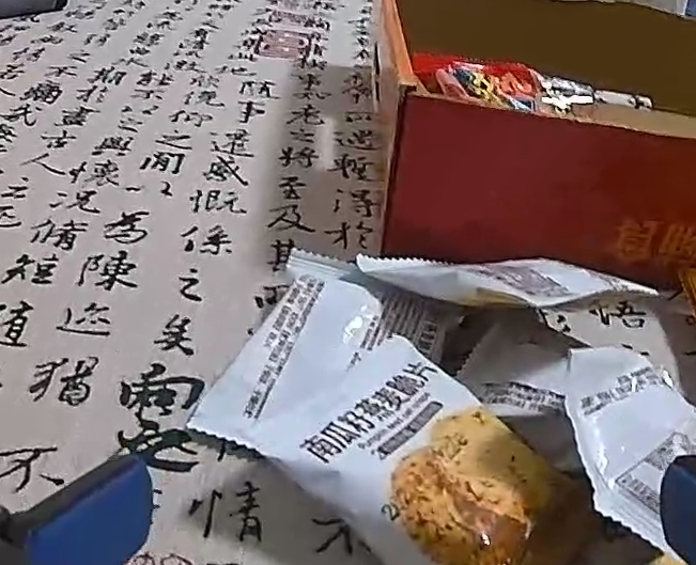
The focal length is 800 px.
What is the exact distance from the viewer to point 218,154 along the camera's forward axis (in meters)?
0.367

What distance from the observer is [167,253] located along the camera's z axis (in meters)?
0.295

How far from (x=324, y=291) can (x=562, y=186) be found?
97 mm

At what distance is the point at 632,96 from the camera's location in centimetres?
49.6

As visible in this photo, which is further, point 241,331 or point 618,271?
point 618,271

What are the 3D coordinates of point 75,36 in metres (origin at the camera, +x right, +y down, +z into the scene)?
(-0.180, -0.159, 0.485)

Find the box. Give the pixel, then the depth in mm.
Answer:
(683,197), 283 mm

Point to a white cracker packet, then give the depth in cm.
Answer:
(427, 474), 18.6 cm

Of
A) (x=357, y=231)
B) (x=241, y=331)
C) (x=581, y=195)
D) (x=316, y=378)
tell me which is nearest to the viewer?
(x=316, y=378)

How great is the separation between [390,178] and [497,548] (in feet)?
0.486

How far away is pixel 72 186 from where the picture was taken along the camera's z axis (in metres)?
0.327

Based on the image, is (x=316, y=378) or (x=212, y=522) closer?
(x=212, y=522)

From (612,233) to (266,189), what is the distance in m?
0.146

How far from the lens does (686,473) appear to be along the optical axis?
120 mm

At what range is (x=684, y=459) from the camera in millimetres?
126

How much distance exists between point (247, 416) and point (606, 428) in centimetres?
9.8

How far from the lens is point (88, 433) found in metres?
0.217

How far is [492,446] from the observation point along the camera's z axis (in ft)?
0.637

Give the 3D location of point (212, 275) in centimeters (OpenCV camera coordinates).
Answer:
(-4.9, -0.3, 28.8)
